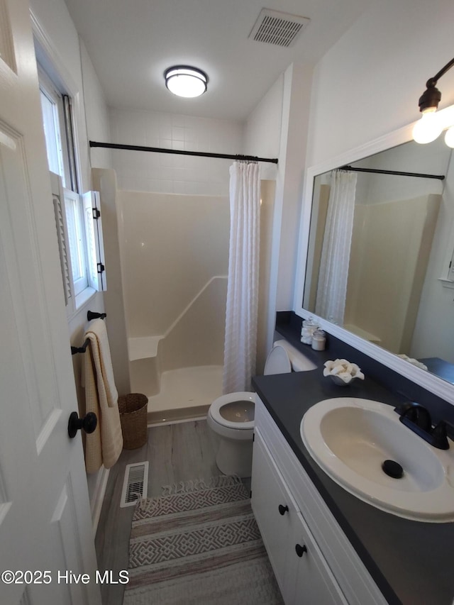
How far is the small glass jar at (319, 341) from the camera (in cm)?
152.4
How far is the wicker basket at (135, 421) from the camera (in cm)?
179.8
